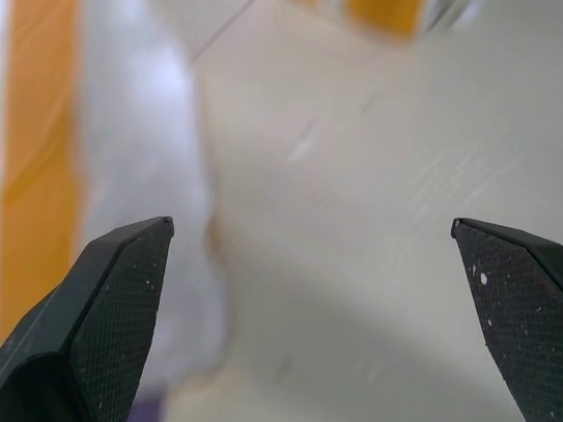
[request] Camera-to-point at (218,346) range? Tell me briefly.
[reply] About 11.6 inches from the camera.
[request] The point at (236,353) to the point at (218,346), how far? Answer in a sentence.
[reply] My estimate is 0.6 inches.
[request] For the point at (531,391) and the point at (236,353), whose distance to the camera is larger? Answer in a sentence.
[reply] The point at (236,353) is more distant.
[request] Depth to the point at (203,82), please. Tell me briefly.
[reply] Around 14.7 inches.
[request] Find the distance between the point at (316,116) and the camera. Tell me briefly.
[reply] Roughly 13.6 inches from the viewpoint.
[request] Estimate the distance from the camera to the point at (535,416). Answer in a sentence.
[reply] It's 2.9 inches away.
[request] Using depth, how far is the point at (531,391) from the point at (203,82)? Answer in a sentence.
[reply] It comes to 14.0 inches.
